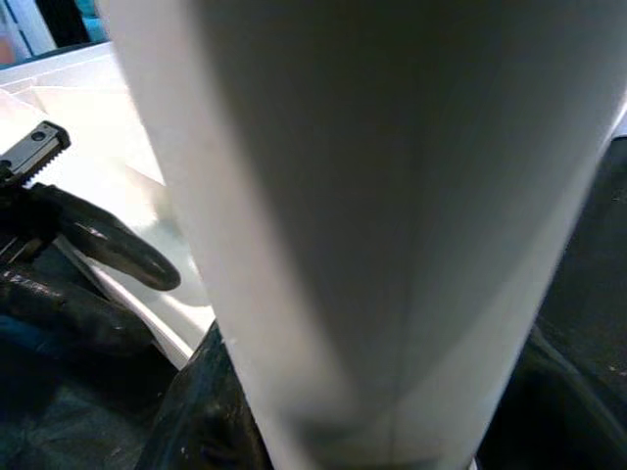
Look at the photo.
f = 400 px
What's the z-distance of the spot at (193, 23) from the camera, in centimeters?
3.3
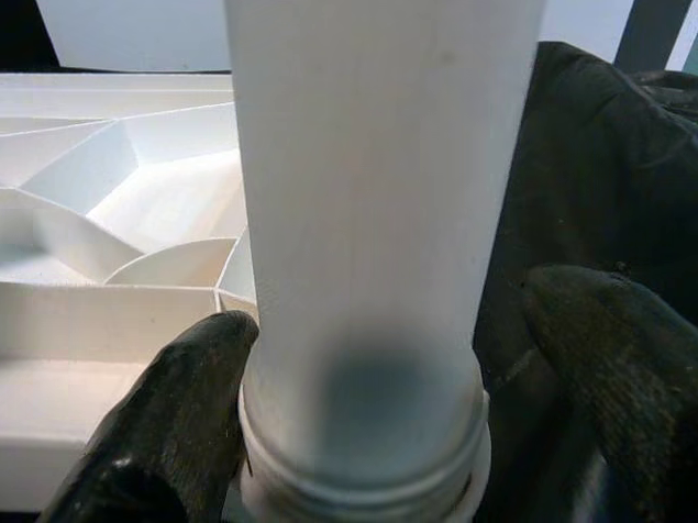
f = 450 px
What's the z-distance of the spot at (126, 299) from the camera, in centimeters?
16.0
